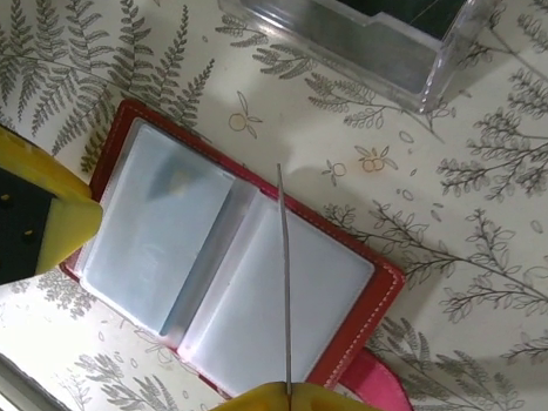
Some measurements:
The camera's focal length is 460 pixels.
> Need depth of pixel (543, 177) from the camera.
171 mm
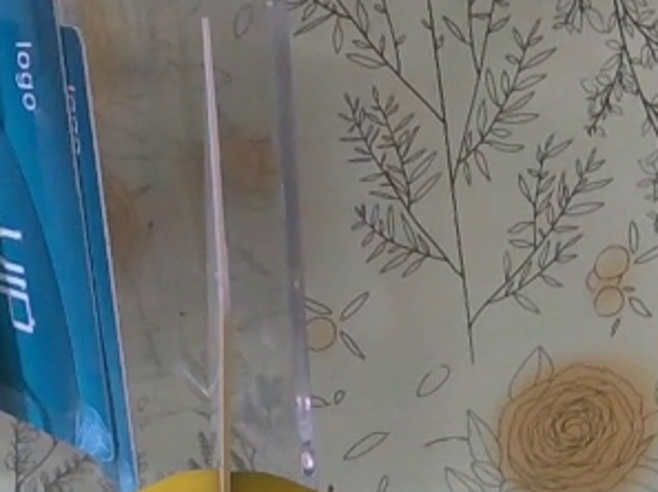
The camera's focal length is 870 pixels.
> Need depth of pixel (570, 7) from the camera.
208 mm
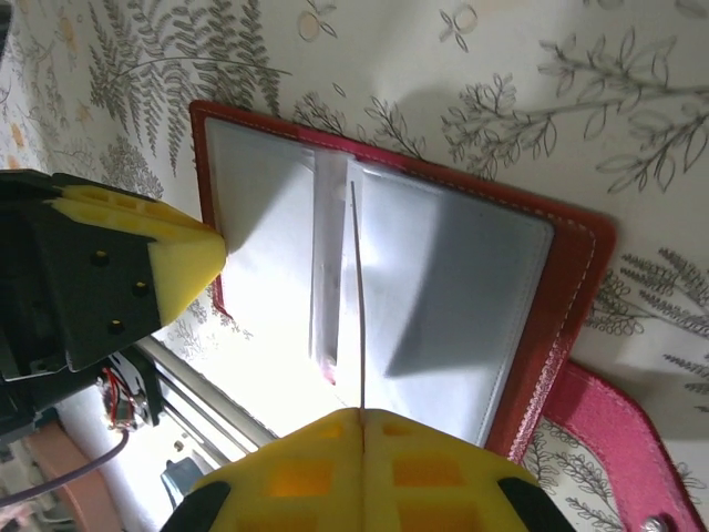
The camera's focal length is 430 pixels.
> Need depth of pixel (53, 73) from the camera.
262 mm
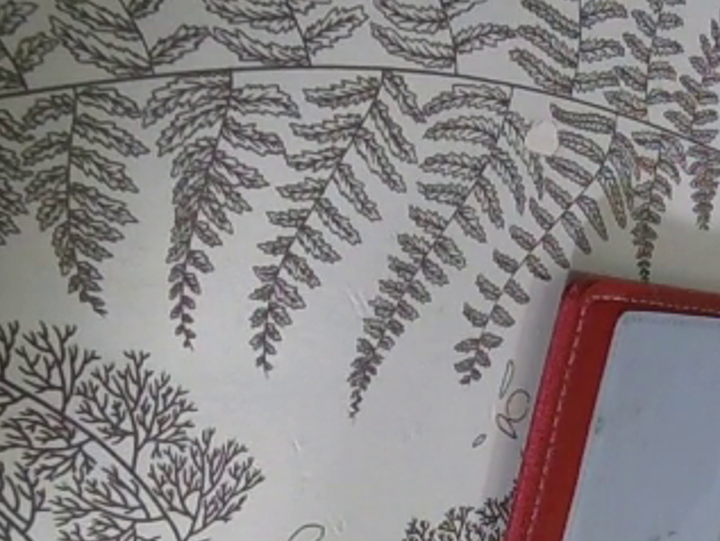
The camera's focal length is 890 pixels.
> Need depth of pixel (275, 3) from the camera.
119 mm
